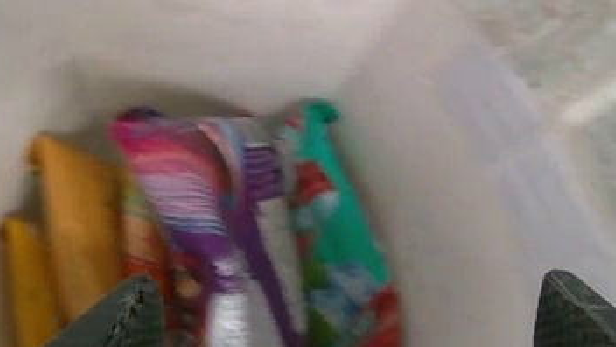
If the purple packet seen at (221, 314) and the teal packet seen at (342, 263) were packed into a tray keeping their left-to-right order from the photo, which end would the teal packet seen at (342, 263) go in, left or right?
right
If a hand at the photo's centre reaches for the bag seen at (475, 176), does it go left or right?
right
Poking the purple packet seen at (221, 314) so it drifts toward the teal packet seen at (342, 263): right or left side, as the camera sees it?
left
